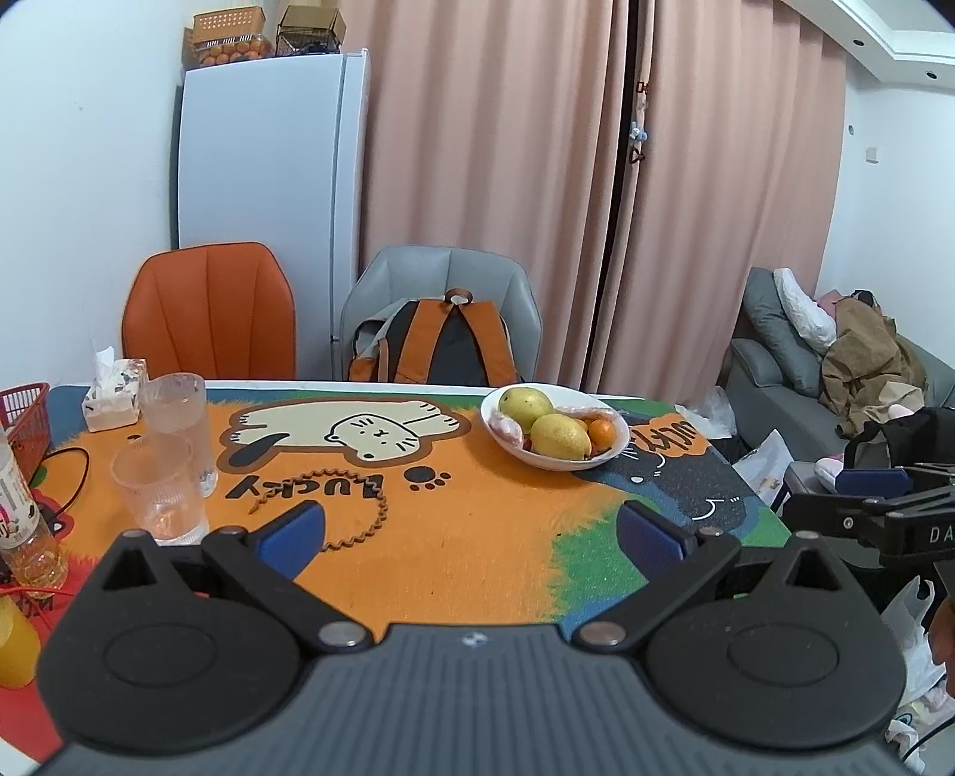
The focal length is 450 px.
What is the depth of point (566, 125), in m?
1.457
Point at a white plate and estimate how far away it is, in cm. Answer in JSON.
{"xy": [575, 400], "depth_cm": 65.9}
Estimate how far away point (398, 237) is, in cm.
159.6
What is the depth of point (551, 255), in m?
1.713
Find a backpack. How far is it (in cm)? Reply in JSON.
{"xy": [429, 341], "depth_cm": 94.1}
